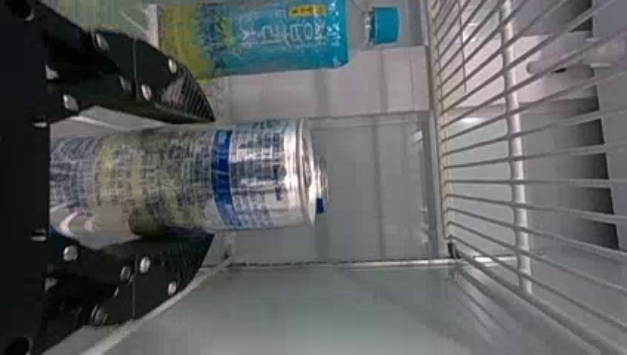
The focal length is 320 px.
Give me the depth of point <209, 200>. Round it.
14 centimetres.
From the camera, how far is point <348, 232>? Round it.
43 centimetres.
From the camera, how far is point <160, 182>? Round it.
14 centimetres.
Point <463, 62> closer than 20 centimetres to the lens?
No.
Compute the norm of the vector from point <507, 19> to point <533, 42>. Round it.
21 centimetres.
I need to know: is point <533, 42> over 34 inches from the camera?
No.
